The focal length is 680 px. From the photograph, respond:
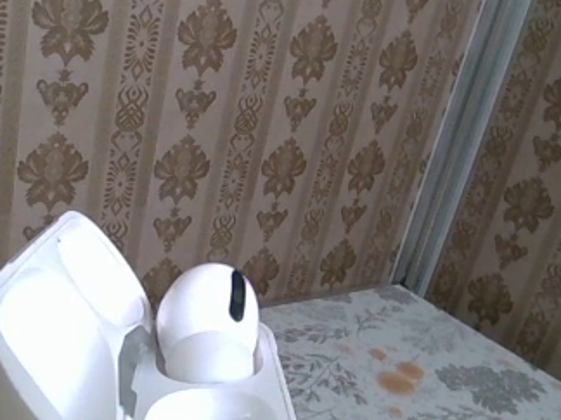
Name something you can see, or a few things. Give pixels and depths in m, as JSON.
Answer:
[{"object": "seated bud", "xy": [206, 325], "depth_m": 0.083}, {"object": "metal corner post", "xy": [489, 63], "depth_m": 0.909}]

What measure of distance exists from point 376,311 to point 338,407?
0.792 ft

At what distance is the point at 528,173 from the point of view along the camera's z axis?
898mm

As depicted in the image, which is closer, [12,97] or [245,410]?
[245,410]

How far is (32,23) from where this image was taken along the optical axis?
535mm

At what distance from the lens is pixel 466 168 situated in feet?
3.141

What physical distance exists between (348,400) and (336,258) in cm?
28.6

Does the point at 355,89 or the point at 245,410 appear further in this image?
the point at 355,89

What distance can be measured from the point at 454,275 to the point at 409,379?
0.293m

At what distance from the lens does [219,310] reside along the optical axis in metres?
0.086

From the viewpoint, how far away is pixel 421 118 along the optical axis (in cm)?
91.6

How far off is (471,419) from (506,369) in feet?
0.466

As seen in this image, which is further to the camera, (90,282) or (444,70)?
(444,70)

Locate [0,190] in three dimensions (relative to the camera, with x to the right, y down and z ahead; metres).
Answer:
(-0.245, -0.017, 0.568)

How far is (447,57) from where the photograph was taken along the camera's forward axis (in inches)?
35.46

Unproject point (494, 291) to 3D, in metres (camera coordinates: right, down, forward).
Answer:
(0.283, 0.110, 0.939)

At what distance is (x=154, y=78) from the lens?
0.631 meters

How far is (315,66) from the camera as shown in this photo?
29.86 inches
